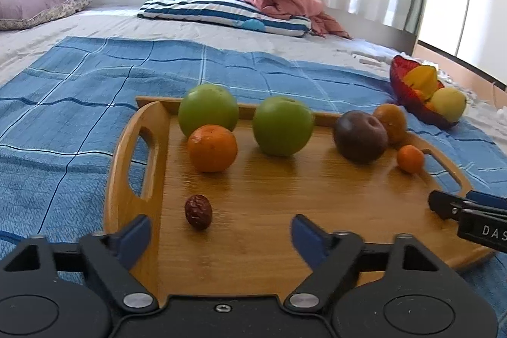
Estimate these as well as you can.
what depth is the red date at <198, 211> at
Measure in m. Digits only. 0.181
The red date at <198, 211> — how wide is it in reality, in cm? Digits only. 1.8
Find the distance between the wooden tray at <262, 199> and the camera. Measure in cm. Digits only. 22.3
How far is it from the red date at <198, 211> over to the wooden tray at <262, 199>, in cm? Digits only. 6.3
